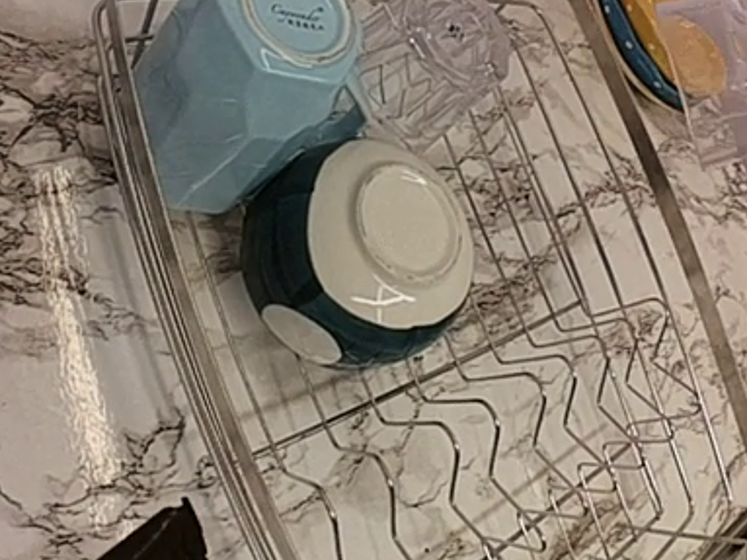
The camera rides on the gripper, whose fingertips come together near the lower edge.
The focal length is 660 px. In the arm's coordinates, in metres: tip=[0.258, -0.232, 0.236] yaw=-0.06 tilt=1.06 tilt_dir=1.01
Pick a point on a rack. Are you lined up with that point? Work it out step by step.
Rack: at (480, 498)
Spot straight below the gripper: (148, 499)
Offset right in the picture ≈ 0.195 m
Offset up in the picture ≈ 0.009 m
Picture right, in the arm's axes = (cos(yaw), sin(yaw)) = (cos(-0.06), sin(-0.06)) = (0.998, -0.060)
Picture up, in the arm's axes = (-sin(yaw), cos(yaw)) = (0.060, 0.998)
Move = offset right · picture right + offset up · picture up = 0.195 · (0.998, -0.060) + 0.009 · (0.060, 0.998) = (0.195, -0.003) m
Goal = tip + move = (0.258, -0.232) + (0.195, -0.003) = (0.453, -0.235) m
Length of the move = √(0.195² + (-0.003)²) = 0.195 m
Lined up (within 0.02 m)? 0.195 ≥ 0.02, so no
